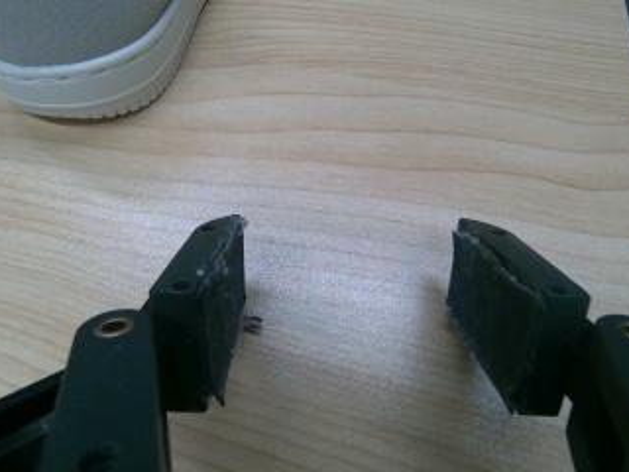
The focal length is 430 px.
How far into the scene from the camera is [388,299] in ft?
0.356

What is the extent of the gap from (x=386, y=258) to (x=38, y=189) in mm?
102

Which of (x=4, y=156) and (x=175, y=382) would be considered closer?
(x=175, y=382)

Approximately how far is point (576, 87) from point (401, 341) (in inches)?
4.44

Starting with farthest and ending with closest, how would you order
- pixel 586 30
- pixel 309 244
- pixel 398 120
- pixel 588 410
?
pixel 586 30 > pixel 398 120 > pixel 309 244 > pixel 588 410

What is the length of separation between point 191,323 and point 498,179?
101 millimetres

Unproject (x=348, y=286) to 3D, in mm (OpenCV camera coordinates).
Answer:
(9, 13, 110)

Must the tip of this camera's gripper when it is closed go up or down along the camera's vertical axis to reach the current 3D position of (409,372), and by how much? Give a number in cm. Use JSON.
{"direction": "down", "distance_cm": 2.6}

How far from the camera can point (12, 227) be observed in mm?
118

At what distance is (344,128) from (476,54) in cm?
6.2

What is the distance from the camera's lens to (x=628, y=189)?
4.96 inches

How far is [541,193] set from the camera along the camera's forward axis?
4.93 inches

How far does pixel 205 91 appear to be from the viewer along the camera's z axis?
0.473 feet

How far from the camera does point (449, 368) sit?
100 millimetres

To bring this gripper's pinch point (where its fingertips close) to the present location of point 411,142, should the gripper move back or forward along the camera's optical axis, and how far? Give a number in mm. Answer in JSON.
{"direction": "forward", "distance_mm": 22}

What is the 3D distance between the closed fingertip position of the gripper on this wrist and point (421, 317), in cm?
2.4

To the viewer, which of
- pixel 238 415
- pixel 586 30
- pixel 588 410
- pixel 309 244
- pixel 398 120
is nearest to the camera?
pixel 588 410

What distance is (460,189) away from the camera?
0.411ft

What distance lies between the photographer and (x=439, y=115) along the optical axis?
140mm

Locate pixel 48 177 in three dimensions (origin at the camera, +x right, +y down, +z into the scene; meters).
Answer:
(-0.079, -0.017, 0.126)

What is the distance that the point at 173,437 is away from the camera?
92mm

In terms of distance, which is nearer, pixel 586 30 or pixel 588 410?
pixel 588 410

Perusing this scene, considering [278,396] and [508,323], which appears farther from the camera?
[278,396]

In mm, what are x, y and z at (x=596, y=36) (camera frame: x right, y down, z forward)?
(107, -76, 161)

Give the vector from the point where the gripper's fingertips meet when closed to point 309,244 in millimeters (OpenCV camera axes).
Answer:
(-10, -4, 4)

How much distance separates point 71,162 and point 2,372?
62 millimetres

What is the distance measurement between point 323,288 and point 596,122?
0.107m
